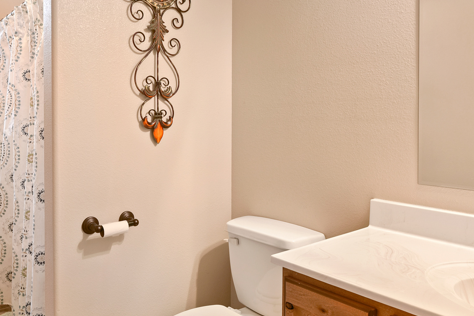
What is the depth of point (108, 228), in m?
1.653
